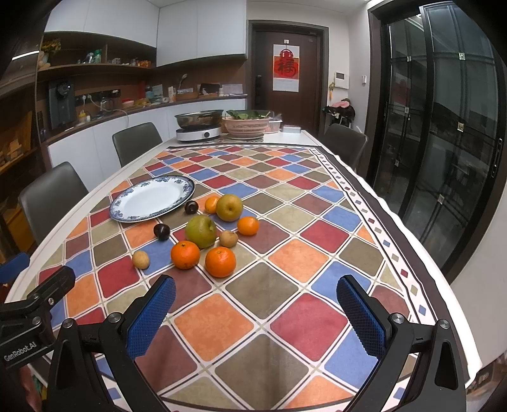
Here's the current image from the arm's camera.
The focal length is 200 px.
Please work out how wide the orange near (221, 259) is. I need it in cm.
4 cm
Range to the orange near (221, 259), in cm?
23 cm
